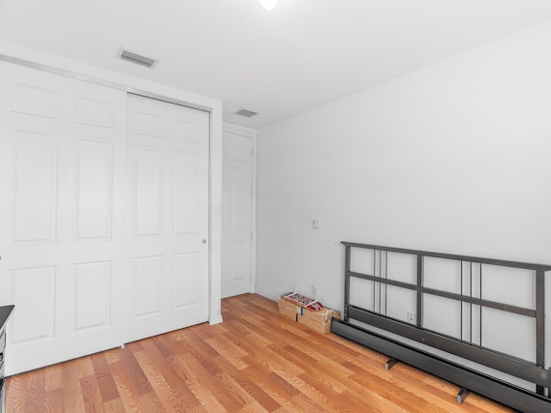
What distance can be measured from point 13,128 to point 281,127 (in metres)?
2.86

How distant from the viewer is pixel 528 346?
2013mm

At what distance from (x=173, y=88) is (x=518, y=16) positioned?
2.94m

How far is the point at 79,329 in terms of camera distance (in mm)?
2598

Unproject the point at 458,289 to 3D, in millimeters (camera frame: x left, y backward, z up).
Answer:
(-1492, -2361, -678)

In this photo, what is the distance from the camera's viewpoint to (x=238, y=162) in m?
4.42

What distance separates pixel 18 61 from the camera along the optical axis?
232 cm

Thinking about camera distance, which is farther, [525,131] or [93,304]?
[93,304]

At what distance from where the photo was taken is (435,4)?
180 centimetres

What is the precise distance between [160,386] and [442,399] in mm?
2039

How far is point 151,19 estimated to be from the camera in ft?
6.56

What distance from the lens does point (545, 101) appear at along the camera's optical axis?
195 centimetres

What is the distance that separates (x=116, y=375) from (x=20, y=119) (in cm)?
217

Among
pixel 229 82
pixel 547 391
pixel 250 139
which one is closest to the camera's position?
pixel 547 391

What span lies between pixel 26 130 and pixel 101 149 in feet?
1.72

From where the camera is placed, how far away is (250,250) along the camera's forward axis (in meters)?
4.57

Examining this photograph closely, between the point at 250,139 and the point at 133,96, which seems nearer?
the point at 133,96

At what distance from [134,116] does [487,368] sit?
12.3ft

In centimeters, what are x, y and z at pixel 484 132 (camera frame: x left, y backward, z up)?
(-161, -222, 56)

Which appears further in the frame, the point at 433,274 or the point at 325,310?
the point at 325,310

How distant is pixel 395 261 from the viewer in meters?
2.80

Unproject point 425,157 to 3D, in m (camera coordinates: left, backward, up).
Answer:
(-1.34, -2.59, 0.44)

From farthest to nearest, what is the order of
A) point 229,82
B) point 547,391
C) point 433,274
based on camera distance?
point 229,82
point 433,274
point 547,391
